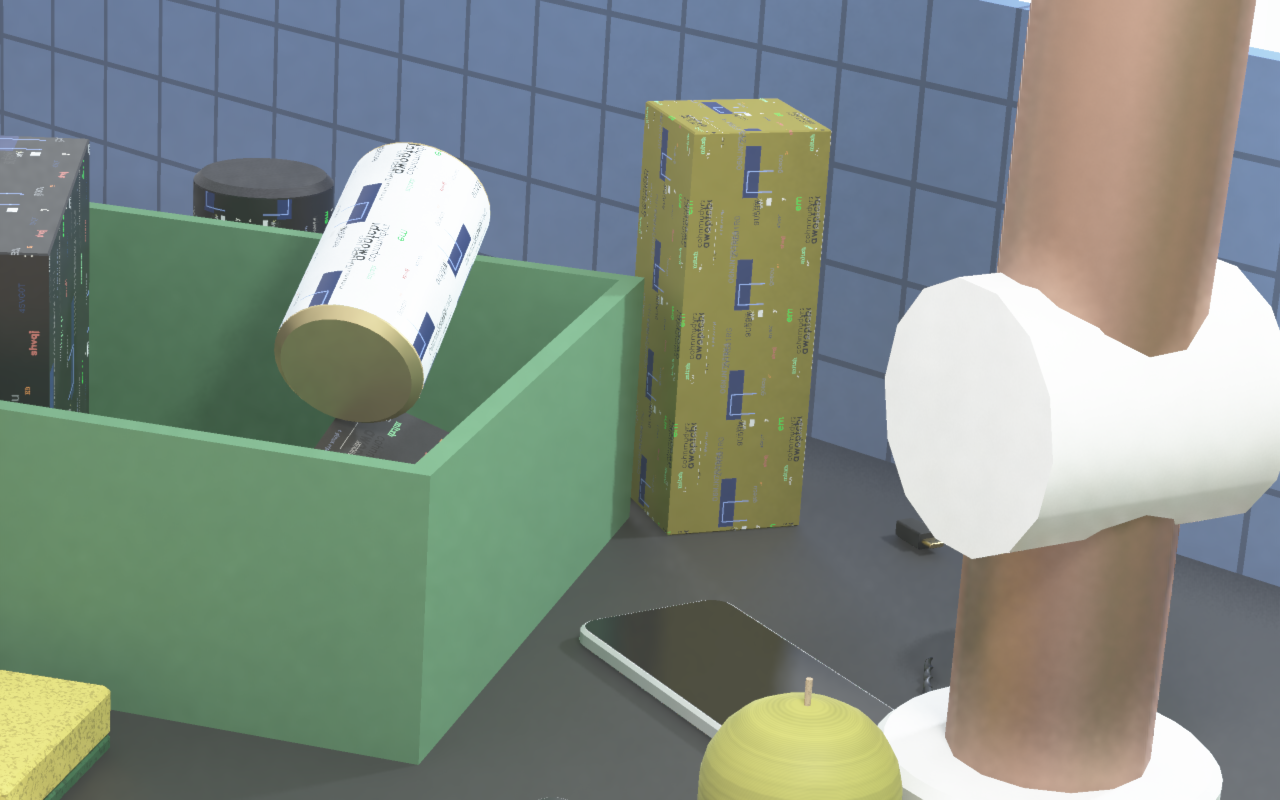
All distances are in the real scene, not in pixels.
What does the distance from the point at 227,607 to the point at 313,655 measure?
0.039 meters

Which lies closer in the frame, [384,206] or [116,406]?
[384,206]

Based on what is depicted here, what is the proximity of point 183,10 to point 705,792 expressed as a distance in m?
1.107

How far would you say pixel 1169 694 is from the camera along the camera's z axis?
1284mm

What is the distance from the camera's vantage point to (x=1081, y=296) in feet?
3.430

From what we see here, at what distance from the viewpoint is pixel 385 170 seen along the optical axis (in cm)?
132.8

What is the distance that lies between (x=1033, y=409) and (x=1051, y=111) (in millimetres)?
103

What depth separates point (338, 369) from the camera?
1.278 metres

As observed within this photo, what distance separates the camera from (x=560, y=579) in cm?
134.1

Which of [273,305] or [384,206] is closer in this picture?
[384,206]

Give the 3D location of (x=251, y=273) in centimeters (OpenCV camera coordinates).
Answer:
(-18.8, -6.1, 145.6)

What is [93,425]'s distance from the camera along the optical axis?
3.836 ft

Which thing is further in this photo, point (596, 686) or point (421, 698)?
point (596, 686)

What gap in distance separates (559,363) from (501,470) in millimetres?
79

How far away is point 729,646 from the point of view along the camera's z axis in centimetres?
128.4

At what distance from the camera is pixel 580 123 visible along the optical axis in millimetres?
1838

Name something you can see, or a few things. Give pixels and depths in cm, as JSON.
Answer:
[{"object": "can", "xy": [383, 283], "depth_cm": 127.3}, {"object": "box", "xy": [727, 311], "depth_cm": 140.1}]

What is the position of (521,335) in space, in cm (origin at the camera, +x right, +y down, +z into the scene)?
(-5.6, -3.1, 142.7)
